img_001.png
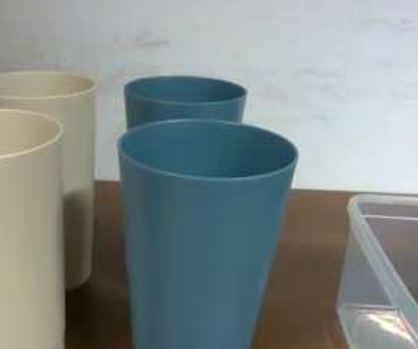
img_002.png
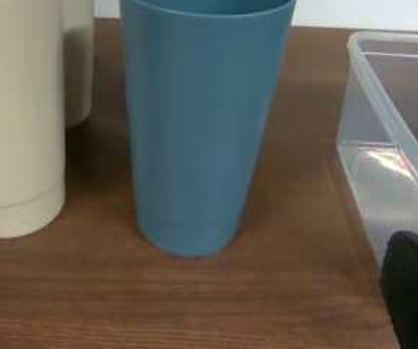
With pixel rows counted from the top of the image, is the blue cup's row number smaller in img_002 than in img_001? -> yes
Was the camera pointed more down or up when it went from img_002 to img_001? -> up
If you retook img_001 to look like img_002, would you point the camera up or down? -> down
